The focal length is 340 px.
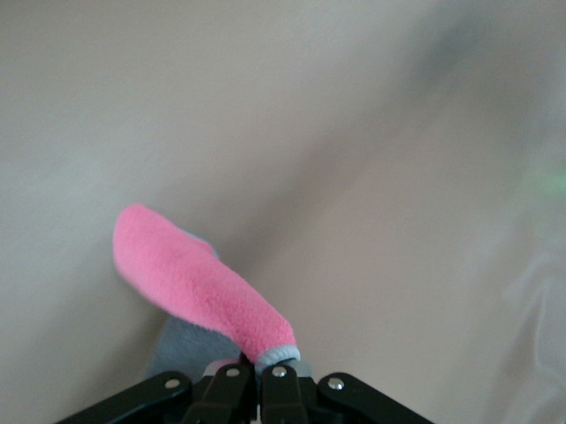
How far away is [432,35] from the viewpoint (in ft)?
1.876

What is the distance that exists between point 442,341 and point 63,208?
1.778ft

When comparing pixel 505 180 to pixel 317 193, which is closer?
pixel 317 193

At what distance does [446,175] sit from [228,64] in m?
0.384

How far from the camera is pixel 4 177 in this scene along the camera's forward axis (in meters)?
0.305

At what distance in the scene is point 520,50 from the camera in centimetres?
68.4

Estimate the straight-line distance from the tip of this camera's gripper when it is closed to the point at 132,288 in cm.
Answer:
23.1

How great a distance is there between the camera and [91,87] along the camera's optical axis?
0.341m

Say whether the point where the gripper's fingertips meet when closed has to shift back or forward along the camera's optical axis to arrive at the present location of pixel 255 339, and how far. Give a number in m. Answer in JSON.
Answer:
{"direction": "back", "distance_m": 0.023}

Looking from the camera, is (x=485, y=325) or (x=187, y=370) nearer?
(x=187, y=370)

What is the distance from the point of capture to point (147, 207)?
35.6cm

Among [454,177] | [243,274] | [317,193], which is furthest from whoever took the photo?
[454,177]

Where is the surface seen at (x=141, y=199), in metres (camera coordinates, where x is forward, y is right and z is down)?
(0.354, -0.150, -0.017)

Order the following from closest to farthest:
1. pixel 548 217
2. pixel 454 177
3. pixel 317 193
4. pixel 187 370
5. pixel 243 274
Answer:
1. pixel 187 370
2. pixel 243 274
3. pixel 317 193
4. pixel 454 177
5. pixel 548 217

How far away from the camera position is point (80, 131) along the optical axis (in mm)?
334

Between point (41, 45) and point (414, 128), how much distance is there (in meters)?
0.486

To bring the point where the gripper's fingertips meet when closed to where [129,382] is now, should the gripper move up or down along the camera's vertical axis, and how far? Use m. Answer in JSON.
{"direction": "down", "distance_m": 0.103}

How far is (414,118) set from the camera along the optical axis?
0.540 metres

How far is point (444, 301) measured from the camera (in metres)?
0.540

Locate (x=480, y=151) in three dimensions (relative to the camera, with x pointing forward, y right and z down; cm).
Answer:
(60.5, 34.6, -11.5)

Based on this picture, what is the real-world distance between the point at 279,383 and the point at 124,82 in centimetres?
35.4

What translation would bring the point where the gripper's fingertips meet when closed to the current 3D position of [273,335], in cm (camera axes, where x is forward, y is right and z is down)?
(-2.3, 0.5, -1.3)

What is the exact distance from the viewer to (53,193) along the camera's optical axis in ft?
1.052

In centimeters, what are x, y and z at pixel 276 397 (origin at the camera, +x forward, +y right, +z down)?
(10.0, -0.3, 5.3)

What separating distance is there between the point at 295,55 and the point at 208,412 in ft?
1.474

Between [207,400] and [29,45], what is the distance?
37.9 centimetres

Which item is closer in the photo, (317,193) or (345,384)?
(345,384)
